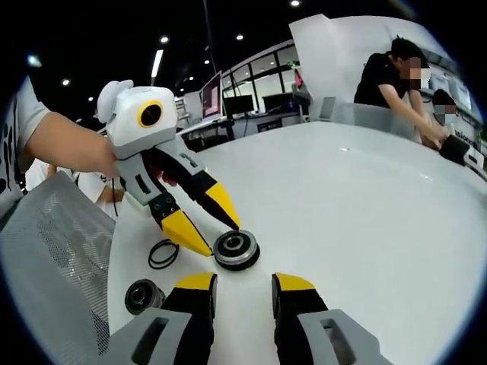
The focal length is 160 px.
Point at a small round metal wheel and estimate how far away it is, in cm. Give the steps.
Location: (236, 249)
Endpoints: (215, 260), (256, 241)
Size in the image = sqrt((256 - 215)^2 + (260 - 241)^2) = 45 px
Physical size ≈ 4.0 cm
Distance = focal length * physical size / size in the image = 160 * 4.0 / 45 = 14.2 cm
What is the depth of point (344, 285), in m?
0.097
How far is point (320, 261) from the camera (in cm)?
12.4
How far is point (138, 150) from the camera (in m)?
0.129
